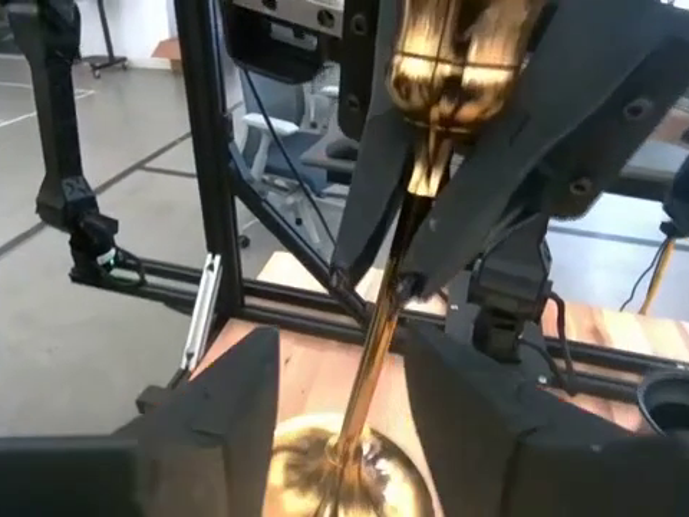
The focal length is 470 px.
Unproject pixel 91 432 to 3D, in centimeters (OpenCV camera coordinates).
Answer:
(-78.5, 54.1, 135.4)

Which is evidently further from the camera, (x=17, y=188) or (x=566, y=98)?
(x=17, y=188)

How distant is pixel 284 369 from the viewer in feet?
1.91

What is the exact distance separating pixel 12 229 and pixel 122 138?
1.36 meters

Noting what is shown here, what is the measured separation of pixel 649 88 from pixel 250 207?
18.74 inches

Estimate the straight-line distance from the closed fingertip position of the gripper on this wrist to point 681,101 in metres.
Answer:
0.10

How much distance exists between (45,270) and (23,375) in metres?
0.66

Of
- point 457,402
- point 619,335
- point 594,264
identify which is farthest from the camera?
point 594,264

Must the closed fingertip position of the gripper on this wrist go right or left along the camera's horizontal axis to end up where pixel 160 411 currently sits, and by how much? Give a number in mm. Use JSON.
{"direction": "left", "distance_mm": 26}

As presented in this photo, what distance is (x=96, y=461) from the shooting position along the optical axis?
33mm

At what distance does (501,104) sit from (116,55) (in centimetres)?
579.8

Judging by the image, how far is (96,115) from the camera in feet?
12.55

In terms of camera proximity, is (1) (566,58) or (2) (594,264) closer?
(1) (566,58)

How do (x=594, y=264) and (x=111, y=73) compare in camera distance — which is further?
(x=111, y=73)

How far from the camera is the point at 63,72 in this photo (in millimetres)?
549

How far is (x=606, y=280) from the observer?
7.063 ft

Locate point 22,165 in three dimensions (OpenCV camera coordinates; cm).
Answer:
(-220.5, -63.4, 295.4)

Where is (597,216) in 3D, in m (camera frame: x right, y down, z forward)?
(1.384, -0.232, 2.675)

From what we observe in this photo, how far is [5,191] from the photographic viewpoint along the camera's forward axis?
263.6 cm

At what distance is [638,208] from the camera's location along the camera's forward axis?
2.76 meters

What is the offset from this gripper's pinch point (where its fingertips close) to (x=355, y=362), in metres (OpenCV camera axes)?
(0.012, 0.115, 0.491)

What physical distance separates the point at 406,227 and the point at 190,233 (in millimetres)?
2382

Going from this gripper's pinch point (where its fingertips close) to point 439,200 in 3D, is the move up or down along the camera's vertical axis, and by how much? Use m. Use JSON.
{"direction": "up", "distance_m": 0.031}

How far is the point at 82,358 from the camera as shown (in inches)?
63.17

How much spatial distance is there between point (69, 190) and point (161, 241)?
5.724ft

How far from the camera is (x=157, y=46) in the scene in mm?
4718

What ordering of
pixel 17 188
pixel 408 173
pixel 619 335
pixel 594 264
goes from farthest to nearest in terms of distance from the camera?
pixel 17 188, pixel 594 264, pixel 619 335, pixel 408 173
